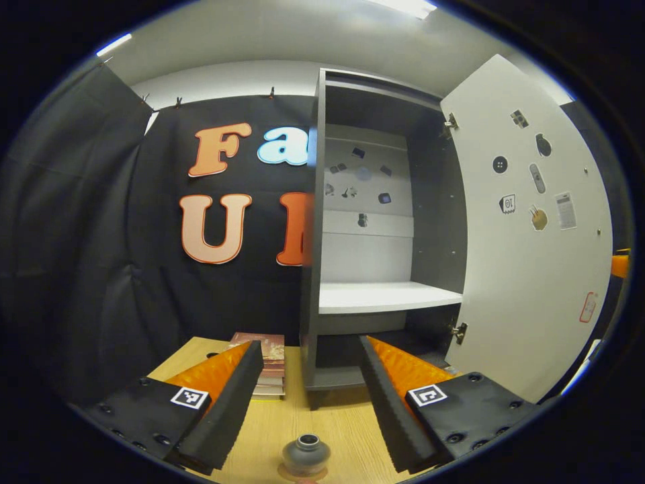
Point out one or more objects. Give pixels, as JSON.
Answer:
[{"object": "grey bottle", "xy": [306, 455]}, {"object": "worktop", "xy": [342, 430]}, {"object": "cabinet door", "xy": [533, 255]}]

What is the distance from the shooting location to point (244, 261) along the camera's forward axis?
78.6 centimetres

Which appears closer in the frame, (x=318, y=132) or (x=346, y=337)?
(x=318, y=132)

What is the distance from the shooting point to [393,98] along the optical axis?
441 millimetres

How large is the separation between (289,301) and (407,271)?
45.6 cm

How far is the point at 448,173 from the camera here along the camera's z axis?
0.495 meters

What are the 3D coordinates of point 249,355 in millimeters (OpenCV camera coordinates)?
(-46, 83, 114)

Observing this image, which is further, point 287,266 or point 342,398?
point 287,266

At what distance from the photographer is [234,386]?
0.078m

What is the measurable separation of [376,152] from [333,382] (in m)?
0.780

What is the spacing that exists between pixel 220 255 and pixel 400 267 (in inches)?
26.25

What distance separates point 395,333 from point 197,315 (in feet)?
2.528

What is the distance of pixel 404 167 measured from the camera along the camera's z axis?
69.7cm

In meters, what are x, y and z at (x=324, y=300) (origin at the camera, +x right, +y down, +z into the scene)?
(0.005, 0.125, 0.388)

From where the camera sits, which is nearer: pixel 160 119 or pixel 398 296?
pixel 398 296

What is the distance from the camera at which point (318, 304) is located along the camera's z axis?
1.119 ft

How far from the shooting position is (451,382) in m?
0.066

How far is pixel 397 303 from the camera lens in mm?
367
